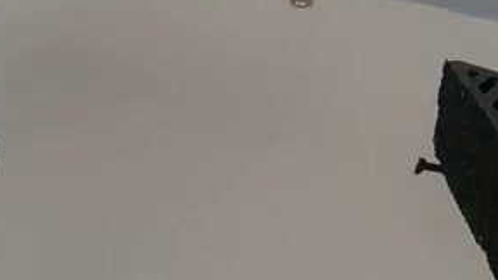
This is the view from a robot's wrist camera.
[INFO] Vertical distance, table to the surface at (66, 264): 0.0 inches
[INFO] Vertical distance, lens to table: 13.1 inches
